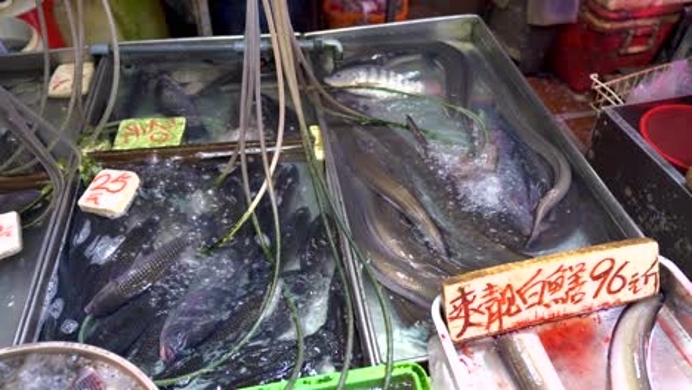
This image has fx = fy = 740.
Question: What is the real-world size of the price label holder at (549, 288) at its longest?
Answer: 0.9 feet

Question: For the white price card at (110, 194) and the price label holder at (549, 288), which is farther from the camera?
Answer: The white price card

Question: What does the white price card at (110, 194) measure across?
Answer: 0.4 feet

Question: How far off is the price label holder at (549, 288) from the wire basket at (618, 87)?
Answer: 3.5 feet

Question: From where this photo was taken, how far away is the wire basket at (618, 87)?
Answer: 6.1 feet

